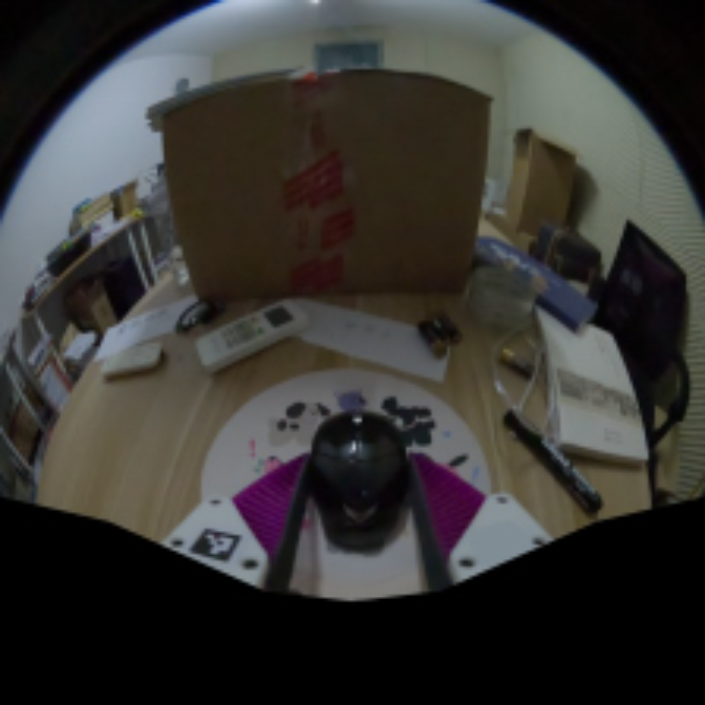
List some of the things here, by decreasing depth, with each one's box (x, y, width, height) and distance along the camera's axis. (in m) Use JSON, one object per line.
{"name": "cardboard box", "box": [488, 129, 88, 110], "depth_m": 1.343}
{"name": "white paper sheet", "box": [94, 296, 101, 66], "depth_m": 0.359}
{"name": "white paper sheet", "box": [296, 299, 151, 82], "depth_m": 0.328}
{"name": "clear plastic container", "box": [469, 268, 69, 62], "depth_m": 0.314}
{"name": "white remote control", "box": [195, 302, 113, 69], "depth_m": 0.301}
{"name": "white remote control", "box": [101, 343, 63, 35], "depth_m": 0.282}
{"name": "cardboard box", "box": [148, 69, 343, 230], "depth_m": 0.277}
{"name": "round white mouse pad", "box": [201, 368, 290, 230], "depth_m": 0.231}

